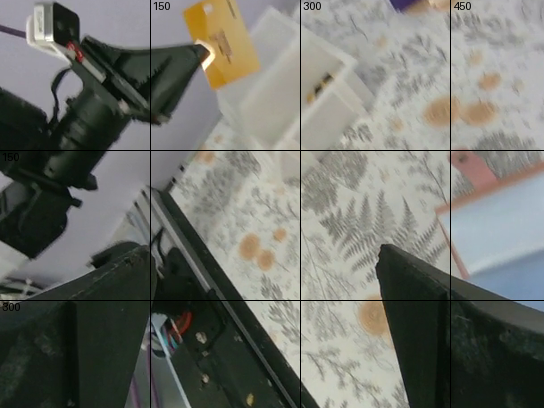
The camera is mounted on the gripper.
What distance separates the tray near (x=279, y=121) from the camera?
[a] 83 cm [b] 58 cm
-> [b] 58 cm
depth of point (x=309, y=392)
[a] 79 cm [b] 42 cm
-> [b] 42 cm
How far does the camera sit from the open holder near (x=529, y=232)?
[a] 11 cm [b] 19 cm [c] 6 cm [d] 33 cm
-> [d] 33 cm
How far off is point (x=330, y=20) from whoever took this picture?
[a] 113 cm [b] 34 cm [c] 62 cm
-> [c] 62 cm
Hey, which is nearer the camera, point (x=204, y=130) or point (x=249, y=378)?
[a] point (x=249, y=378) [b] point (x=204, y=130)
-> [a] point (x=249, y=378)
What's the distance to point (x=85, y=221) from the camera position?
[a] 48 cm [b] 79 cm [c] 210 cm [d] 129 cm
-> [b] 79 cm
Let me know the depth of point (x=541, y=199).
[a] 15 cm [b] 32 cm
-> [b] 32 cm
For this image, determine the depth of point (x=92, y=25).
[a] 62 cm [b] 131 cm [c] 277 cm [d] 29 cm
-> [a] 62 cm
